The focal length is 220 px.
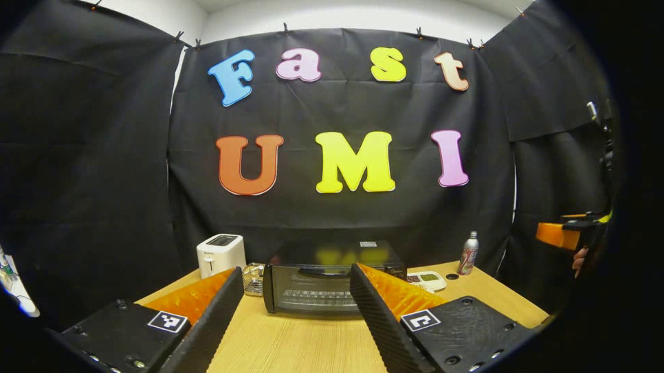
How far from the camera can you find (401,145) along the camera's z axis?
90.5cm

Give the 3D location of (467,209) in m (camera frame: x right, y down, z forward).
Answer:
(0.634, 0.128, 0.875)

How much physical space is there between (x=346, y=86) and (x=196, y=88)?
0.761m

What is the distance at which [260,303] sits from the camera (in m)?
0.516

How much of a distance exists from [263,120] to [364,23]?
3.093 feet

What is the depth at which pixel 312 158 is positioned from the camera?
0.891 m

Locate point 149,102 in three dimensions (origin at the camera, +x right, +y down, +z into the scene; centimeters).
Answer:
(-80.2, -42.6, 65.9)

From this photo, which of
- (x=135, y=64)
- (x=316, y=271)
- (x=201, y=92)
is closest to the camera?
(x=316, y=271)

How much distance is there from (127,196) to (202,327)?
2.967ft

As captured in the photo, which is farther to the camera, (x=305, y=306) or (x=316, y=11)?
(x=316, y=11)

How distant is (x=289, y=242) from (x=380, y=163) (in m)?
0.514

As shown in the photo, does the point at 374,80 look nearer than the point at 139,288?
No

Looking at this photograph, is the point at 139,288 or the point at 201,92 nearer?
the point at 139,288

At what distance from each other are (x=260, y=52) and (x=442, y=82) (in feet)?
3.160

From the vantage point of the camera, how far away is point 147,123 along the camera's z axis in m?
0.666

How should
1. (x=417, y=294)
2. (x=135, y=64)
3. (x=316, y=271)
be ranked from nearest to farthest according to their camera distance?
(x=417, y=294) < (x=316, y=271) < (x=135, y=64)

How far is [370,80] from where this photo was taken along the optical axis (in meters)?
0.924

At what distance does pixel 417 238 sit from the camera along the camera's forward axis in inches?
33.95

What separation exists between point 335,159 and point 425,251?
1.967ft

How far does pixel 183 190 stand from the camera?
83.4cm

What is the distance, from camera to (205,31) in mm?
928

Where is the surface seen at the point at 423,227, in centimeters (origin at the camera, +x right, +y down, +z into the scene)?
(39.4, 19.6, 86.5)

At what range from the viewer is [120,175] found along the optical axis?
0.551 meters
